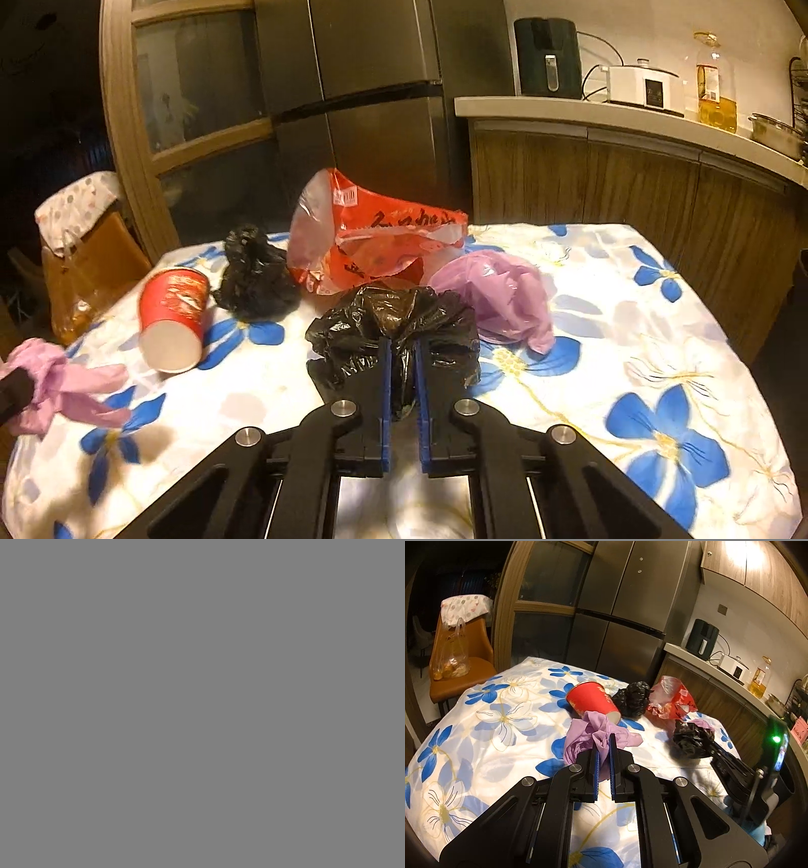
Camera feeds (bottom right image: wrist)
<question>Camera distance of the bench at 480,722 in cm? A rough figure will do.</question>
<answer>Approximately 18cm.</answer>
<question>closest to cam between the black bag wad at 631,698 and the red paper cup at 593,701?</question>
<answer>The red paper cup is the nearer one.</answer>
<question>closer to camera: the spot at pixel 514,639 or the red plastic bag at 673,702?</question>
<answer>The red plastic bag at 673,702 is nearer the lens.</answer>
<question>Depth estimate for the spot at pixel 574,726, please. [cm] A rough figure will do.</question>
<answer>Depth: 13cm.</answer>
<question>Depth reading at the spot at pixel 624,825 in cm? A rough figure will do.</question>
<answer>Somewhere near 13cm.</answer>
